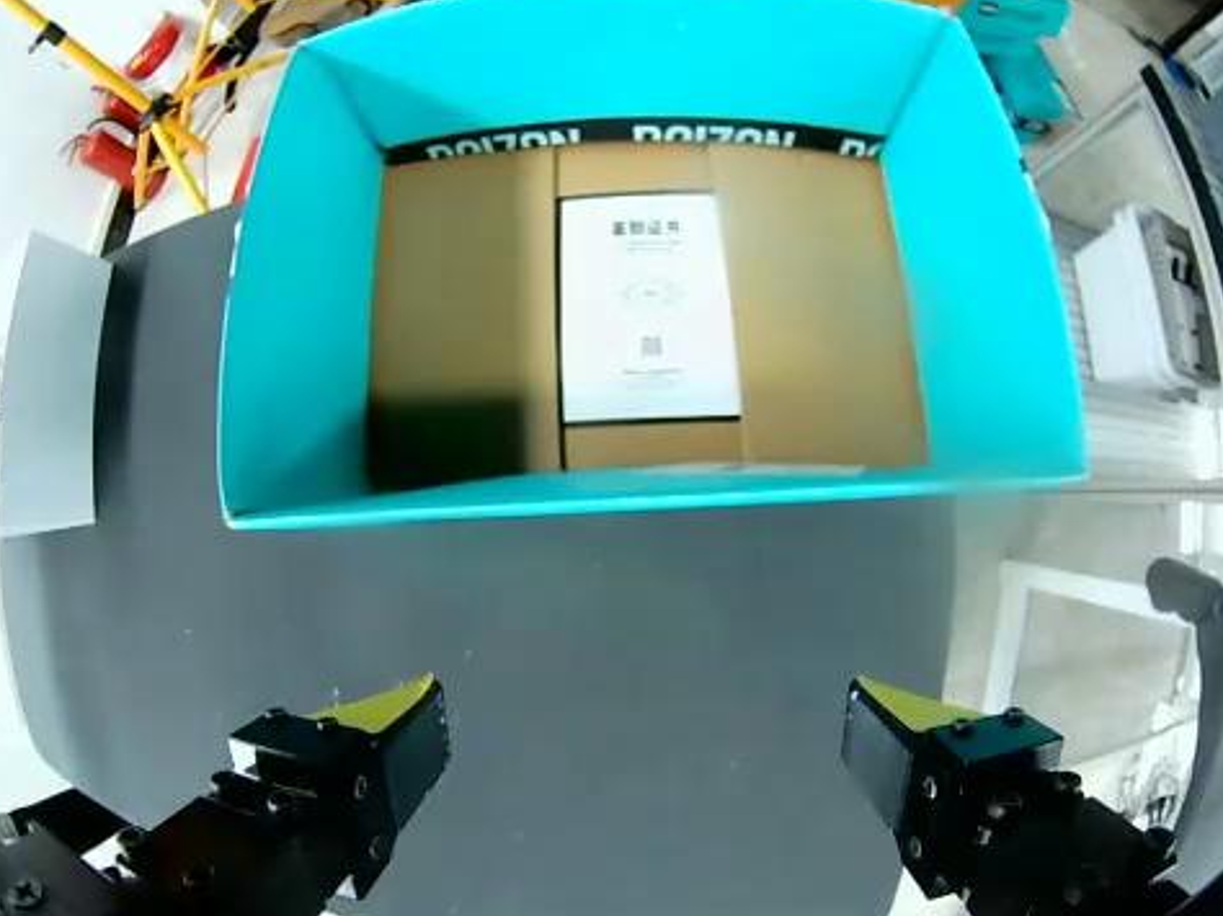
Input: From the camera's view, to reach the teal box located at 290,274, which way must the white label travel horizontally?
Output: Left.
Input: Along the camera's depth axis, is the teal box located at 290,274 farther or closer than the white label?
Output: Closer.
Input: Is the 20cm opening of the gripper too small for the white label?
Output: No.
